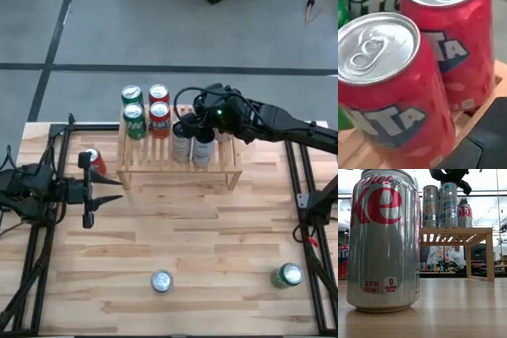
closest to cam between point (444, 80) and point (348, 68)?
Point (348, 68).
Figure out the depth difference between point (436, 41) and the closer point (368, 93)
I need it in cm.
Approx. 3.8 cm.
does point (500, 148) sit further than 10 cm away from the lens
No.
From the camera's point of view, is point (397, 90) or point (437, 97) farther away?
Point (437, 97).
Please estimate how far point (348, 68) lies from point (397, 90). I need it in cm.
Approx. 2.9 cm.
